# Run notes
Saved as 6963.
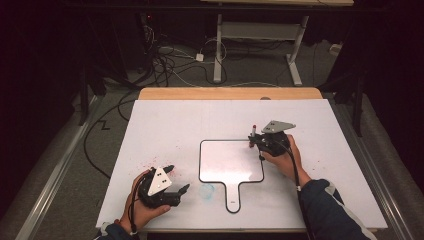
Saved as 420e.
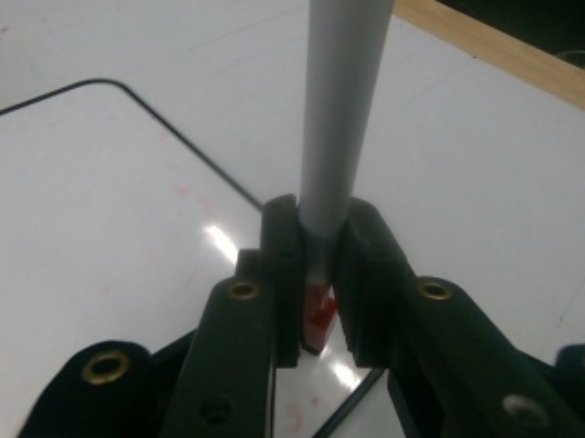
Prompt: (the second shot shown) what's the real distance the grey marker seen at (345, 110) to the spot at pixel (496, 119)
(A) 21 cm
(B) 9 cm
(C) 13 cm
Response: A

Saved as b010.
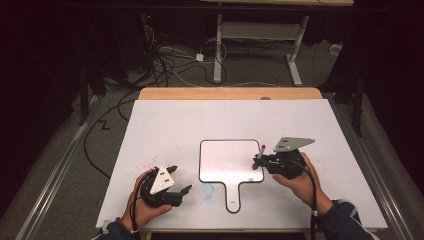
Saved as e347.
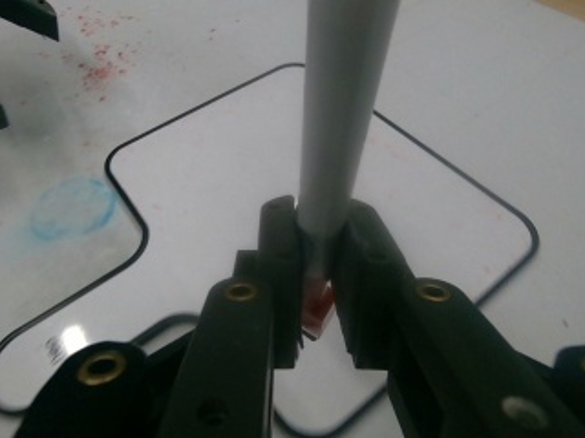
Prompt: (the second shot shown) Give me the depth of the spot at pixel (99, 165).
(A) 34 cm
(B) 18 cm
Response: B

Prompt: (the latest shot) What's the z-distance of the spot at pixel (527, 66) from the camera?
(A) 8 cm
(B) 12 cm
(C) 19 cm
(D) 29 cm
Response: D

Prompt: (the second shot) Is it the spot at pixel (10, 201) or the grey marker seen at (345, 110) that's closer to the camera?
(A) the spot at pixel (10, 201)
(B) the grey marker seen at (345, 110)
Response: B

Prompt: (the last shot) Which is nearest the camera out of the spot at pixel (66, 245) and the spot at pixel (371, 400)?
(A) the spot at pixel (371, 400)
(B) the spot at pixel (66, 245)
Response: A

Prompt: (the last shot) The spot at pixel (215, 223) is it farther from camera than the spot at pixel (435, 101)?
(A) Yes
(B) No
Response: B

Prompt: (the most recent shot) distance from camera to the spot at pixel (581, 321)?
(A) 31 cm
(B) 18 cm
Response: B

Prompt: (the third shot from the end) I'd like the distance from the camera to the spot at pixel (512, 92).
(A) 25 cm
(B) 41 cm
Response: A

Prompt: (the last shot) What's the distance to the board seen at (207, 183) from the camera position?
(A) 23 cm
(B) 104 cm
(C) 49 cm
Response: A

